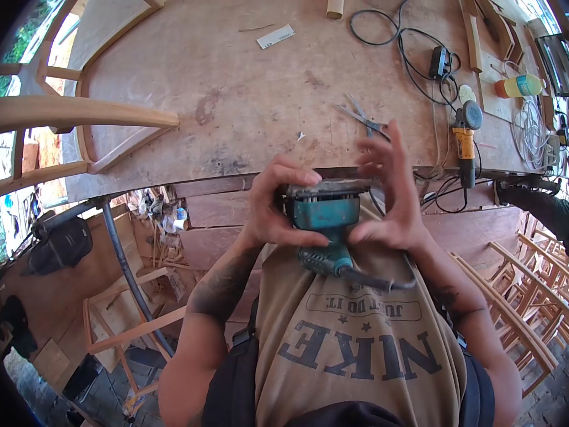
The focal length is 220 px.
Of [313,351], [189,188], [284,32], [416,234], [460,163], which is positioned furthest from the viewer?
[189,188]

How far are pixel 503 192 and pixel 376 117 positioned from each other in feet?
5.533

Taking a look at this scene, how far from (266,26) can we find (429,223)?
157.0 centimetres

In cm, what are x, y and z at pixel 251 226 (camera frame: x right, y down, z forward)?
(-4.8, 1.9, 31.6)

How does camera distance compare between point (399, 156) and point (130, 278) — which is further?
point (130, 278)

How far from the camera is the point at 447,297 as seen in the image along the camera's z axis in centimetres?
27.2

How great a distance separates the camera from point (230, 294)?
36.4 cm

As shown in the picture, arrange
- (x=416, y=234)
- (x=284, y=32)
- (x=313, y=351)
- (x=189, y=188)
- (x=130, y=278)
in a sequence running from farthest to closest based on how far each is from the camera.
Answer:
(x=189, y=188) → (x=130, y=278) → (x=284, y=32) → (x=416, y=234) → (x=313, y=351)

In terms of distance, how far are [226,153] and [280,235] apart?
1.299ft

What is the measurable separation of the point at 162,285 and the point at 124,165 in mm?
1382

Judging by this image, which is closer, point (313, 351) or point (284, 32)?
point (313, 351)

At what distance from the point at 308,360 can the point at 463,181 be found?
0.703m

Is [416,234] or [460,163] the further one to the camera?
[460,163]

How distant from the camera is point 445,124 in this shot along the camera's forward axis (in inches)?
20.21

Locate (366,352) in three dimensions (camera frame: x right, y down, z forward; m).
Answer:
(0.081, 0.145, 0.180)

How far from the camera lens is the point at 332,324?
0.215 meters

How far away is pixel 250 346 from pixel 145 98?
733mm

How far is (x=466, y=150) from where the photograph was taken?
48.1 cm

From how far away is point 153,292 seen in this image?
1.619 metres

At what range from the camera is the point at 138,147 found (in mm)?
562

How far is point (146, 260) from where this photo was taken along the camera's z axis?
1566mm

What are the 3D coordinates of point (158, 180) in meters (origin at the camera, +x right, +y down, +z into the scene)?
(-0.406, -0.101, 0.610)

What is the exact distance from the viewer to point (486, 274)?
147.6 cm
